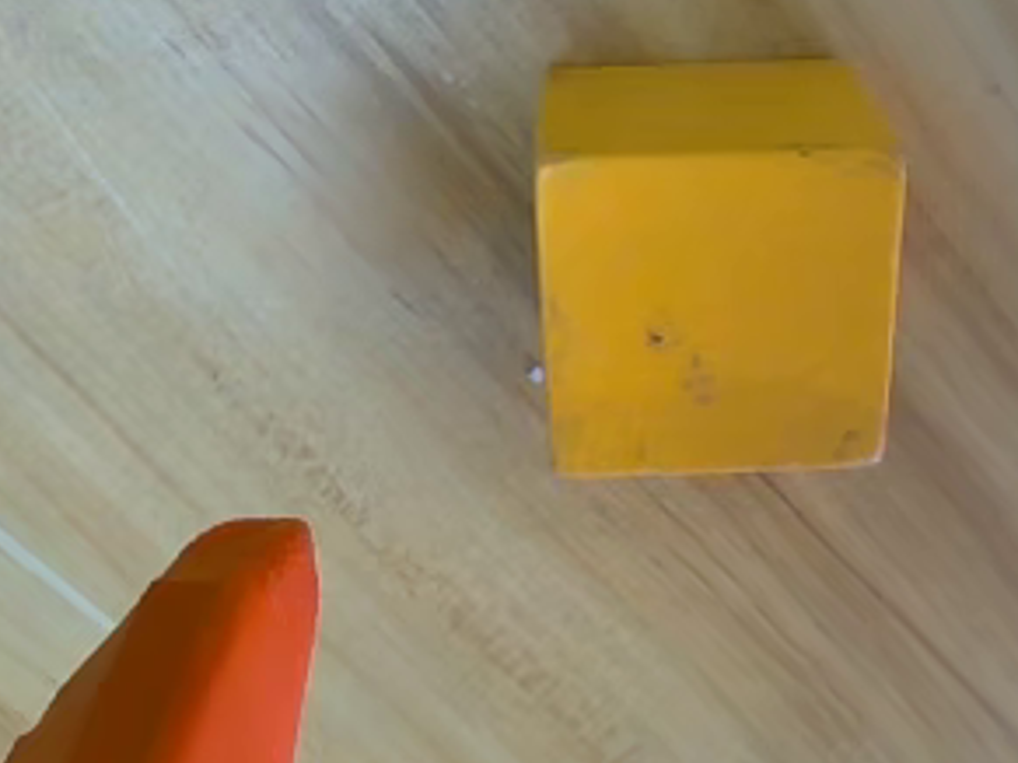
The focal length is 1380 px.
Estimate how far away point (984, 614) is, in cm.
22.8
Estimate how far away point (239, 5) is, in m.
0.172
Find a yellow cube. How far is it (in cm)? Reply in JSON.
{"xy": [718, 267], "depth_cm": 15.4}
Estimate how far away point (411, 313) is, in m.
0.195
